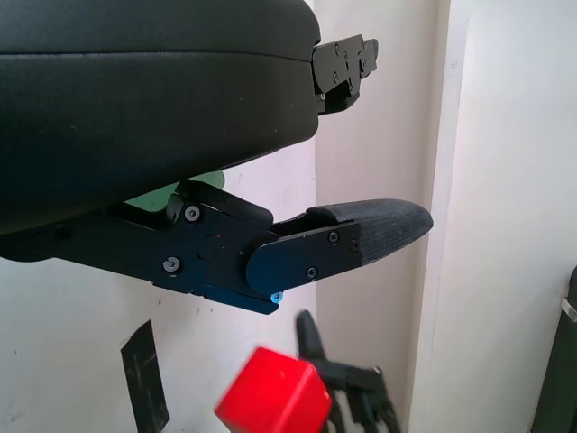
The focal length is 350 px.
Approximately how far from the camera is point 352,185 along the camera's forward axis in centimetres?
62.6

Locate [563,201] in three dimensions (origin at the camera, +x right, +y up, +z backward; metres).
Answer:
(0.456, 0.019, -0.579)

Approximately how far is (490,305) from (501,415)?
0.257m

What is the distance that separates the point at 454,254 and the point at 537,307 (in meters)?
0.184

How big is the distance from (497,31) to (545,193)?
271 mm

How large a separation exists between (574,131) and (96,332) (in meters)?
0.683

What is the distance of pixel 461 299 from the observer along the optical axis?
659 millimetres

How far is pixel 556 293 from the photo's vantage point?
0.628m

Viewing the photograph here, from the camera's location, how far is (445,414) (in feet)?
2.423

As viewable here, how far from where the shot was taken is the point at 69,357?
173 millimetres

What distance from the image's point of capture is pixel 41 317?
157 mm

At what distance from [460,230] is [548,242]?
148 millimetres

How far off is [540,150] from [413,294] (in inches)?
12.57

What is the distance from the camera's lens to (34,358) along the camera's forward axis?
0.510ft

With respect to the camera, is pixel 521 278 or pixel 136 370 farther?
pixel 521 278

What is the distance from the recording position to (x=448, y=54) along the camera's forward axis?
1.683ft

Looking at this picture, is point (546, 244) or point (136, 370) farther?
point (546, 244)

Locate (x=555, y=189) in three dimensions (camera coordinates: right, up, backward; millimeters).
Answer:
(440, 38, -575)

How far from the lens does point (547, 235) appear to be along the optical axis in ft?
1.968

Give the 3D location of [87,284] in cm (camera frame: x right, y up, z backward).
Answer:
(-10.2, -3.7, -17.9)
